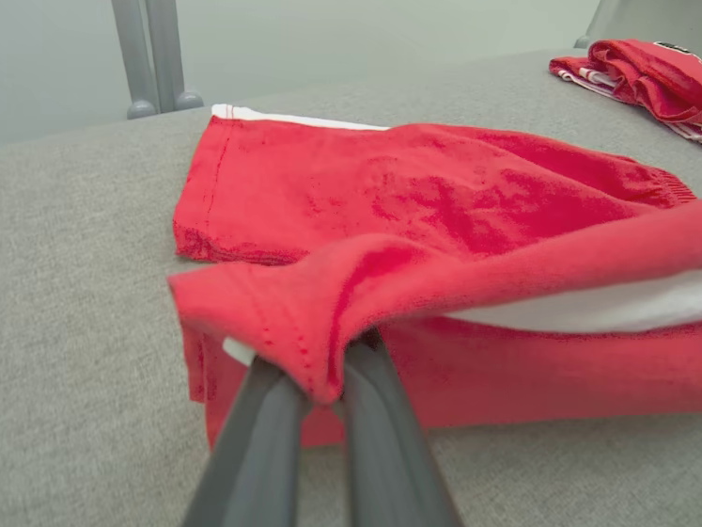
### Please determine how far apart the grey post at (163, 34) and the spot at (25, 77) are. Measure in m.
0.179 m

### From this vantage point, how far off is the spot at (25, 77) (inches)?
20.1 in

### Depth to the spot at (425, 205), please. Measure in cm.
28.0 cm

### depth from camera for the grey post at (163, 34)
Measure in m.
0.574 m

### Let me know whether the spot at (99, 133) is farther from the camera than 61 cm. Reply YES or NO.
NO

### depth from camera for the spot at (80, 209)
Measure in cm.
25.0 cm

